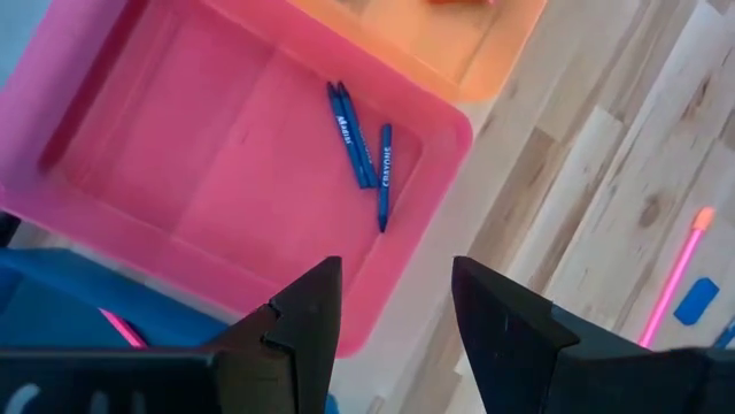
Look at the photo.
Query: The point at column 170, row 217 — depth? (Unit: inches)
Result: Estimated at 11.1in.
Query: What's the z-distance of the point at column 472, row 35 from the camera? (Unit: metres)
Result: It's roughly 0.312m from the lens.
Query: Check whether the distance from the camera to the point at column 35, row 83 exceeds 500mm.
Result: no
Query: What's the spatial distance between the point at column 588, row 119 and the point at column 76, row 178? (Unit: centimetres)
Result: It's about 42.5cm.
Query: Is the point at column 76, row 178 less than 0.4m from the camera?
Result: yes
